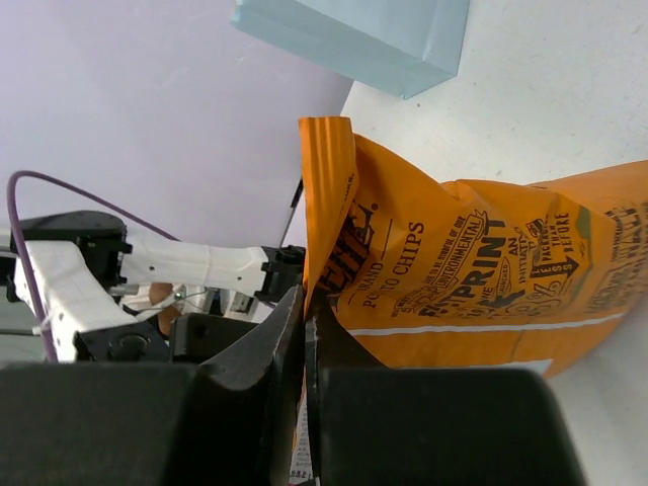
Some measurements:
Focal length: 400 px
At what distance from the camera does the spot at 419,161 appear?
53.8 centimeters
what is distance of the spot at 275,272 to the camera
61.5 centimeters
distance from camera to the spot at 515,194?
16.5 centimeters
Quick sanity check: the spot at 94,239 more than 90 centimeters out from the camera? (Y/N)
N
